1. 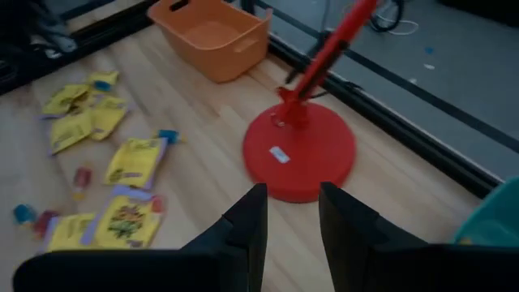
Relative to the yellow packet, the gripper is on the right.
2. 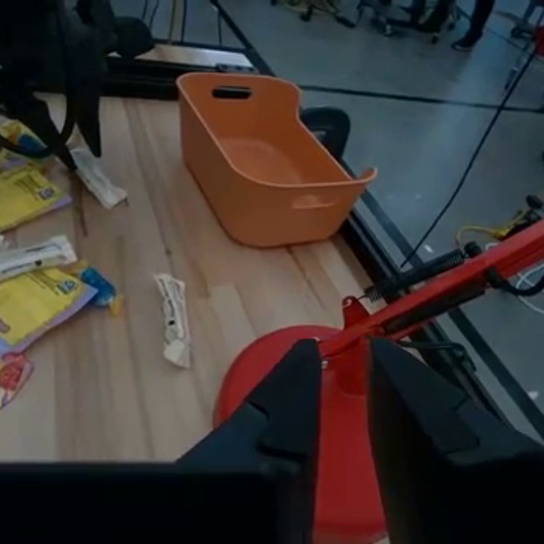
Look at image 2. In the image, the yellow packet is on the left.
